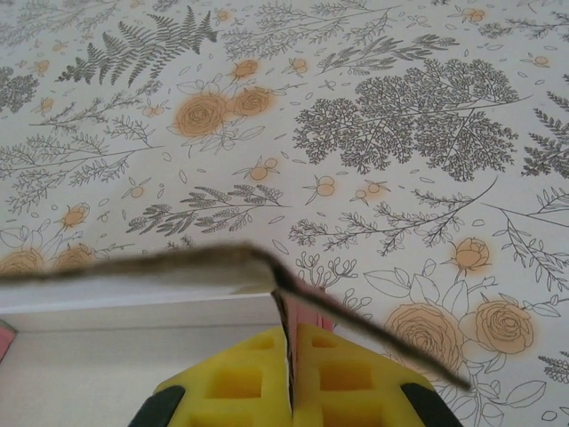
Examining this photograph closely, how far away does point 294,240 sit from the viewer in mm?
213

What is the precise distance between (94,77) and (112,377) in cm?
26.1

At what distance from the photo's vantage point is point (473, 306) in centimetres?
18.0

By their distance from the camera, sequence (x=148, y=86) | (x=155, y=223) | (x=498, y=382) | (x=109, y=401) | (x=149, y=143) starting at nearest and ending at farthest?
(x=498, y=382)
(x=109, y=401)
(x=155, y=223)
(x=149, y=143)
(x=148, y=86)

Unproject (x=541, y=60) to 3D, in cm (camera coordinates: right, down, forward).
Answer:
(18.2, -11.0, 24.6)

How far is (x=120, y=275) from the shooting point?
0.22m

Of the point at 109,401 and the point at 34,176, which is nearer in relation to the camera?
the point at 109,401

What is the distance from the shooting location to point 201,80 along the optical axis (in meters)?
0.29

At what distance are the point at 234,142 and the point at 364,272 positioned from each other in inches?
5.19

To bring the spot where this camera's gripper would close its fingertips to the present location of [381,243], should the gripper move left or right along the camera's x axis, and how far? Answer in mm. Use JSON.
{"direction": "right", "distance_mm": 54}

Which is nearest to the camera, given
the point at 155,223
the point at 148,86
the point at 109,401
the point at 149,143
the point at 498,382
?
the point at 498,382

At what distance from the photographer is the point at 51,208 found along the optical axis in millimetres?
254

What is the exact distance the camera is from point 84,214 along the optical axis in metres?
0.25

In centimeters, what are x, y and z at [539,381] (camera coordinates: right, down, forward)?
(11.9, 7.9, 16.1)

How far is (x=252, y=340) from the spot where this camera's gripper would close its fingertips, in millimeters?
15

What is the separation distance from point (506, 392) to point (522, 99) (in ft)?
0.61

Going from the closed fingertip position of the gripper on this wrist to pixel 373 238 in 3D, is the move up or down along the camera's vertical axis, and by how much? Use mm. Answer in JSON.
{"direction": "up", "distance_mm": 20}

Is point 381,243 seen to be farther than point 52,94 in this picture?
No

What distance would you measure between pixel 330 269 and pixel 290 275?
2.4 centimetres

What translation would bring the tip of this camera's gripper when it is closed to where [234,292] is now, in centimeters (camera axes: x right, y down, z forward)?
(-3.1, 1.0, 10.6)

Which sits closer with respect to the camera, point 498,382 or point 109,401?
point 498,382

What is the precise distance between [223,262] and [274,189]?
0.06 m

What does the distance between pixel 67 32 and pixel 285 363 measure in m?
0.43

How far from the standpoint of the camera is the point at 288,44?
295mm

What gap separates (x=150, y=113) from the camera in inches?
11.14

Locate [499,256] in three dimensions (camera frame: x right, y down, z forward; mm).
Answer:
(117, 24, 189)

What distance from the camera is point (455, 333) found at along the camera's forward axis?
176mm
